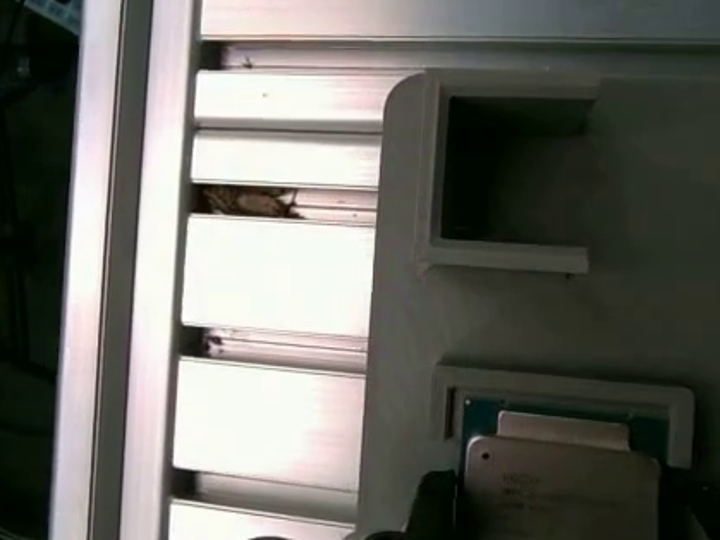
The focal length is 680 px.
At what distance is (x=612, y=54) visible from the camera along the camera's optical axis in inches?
6.49

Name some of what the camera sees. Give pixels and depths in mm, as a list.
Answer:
- chip (561, 527): 140 mm

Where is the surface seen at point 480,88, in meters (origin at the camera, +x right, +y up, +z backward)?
(0.023, 0.034, -0.128)

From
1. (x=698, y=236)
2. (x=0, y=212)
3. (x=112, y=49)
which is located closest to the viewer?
(x=698, y=236)

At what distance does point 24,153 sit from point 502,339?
104.1 cm

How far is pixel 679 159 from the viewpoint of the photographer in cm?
15.3

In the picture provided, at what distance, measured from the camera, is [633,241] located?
0.506ft

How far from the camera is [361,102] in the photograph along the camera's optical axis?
17.7 cm

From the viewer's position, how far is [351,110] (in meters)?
0.18

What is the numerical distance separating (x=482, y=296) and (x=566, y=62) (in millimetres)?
63

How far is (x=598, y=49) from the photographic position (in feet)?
0.54

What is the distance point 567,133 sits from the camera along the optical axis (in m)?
0.15

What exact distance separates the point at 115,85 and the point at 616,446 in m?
0.15

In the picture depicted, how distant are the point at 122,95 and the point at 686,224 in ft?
0.48

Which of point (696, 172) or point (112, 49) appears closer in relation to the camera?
point (696, 172)

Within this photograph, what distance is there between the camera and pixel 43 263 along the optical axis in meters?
1.02

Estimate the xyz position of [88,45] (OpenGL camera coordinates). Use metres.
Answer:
(-0.076, 0.062, -0.188)

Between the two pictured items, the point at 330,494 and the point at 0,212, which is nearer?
the point at 330,494
